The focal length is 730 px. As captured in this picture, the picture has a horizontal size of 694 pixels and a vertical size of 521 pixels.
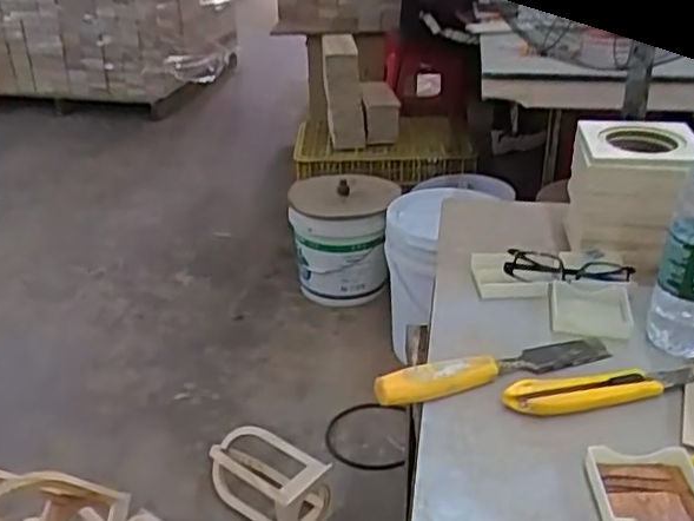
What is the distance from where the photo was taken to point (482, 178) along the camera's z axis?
2043mm

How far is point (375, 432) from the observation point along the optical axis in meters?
1.59

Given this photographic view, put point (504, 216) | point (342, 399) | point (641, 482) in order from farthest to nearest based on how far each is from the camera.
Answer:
1. point (342, 399)
2. point (504, 216)
3. point (641, 482)

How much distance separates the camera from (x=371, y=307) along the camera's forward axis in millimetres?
1987

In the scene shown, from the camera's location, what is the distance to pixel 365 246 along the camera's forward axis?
191.1 centimetres

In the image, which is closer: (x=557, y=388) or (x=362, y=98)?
(x=557, y=388)

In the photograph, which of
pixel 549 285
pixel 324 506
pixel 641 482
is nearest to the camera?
pixel 641 482

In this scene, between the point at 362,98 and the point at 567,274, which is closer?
the point at 567,274

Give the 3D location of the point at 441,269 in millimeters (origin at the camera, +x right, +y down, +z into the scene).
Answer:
(122, 11, 946)

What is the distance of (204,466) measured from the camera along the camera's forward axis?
1.49 meters

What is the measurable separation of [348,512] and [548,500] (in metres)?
0.98

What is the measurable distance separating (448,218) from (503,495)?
442 mm

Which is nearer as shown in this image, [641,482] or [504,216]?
[641,482]

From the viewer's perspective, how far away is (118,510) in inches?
43.06

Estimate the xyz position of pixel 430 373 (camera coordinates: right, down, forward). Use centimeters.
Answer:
(7.2, 9.7, 63.4)

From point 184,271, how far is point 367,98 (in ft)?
2.52

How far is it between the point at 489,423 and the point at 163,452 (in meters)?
1.10

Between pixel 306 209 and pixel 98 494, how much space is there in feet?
3.38

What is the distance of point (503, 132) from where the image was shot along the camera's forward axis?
7.858 ft

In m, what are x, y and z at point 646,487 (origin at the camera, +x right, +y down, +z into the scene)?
(0.219, 0.166, 0.535)

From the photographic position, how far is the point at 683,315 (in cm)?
69.5

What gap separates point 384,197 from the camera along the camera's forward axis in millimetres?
1935

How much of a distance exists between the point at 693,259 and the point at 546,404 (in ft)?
0.60
